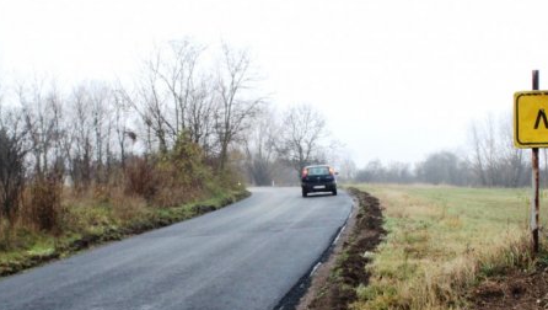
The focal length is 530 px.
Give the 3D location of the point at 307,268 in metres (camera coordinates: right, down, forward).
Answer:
(0.57, 1.93, 8.95)

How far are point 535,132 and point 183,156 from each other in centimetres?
2407

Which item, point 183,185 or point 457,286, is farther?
point 183,185

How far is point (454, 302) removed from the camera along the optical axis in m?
5.77

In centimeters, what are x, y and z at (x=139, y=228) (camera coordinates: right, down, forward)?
(-420, 228, 1639)

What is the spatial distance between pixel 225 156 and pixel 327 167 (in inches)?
377

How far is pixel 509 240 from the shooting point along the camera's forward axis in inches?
280

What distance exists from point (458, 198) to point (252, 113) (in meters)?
16.3

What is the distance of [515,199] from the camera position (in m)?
27.9

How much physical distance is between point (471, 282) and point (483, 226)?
24.3 feet

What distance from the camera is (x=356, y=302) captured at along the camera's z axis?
21.2ft

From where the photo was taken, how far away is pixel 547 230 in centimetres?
712

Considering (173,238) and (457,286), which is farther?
(173,238)

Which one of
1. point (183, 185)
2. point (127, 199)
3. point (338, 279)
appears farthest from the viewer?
point (183, 185)

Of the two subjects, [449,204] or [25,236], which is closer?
[25,236]

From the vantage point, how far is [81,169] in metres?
24.2

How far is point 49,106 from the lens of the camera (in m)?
50.7

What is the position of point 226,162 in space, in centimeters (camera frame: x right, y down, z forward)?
(-330, 56, 3676)

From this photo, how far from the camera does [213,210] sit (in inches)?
938

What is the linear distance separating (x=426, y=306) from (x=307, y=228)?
29.8 ft

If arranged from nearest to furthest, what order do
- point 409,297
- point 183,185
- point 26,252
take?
1. point 409,297
2. point 26,252
3. point 183,185

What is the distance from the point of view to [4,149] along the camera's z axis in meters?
13.2

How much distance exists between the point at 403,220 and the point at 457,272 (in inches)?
332
